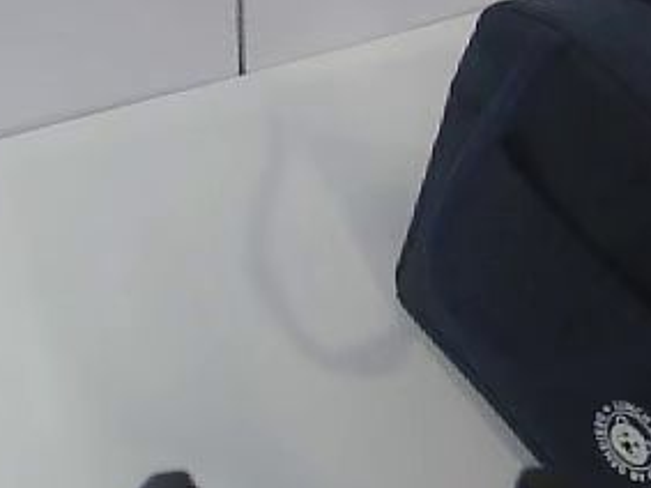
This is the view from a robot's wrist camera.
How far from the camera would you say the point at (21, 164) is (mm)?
616

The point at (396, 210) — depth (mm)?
606

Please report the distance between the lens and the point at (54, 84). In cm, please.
60.7

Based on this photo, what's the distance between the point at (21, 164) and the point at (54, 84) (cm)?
4.7

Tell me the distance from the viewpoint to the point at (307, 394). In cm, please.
52.6

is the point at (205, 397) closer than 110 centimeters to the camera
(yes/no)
yes

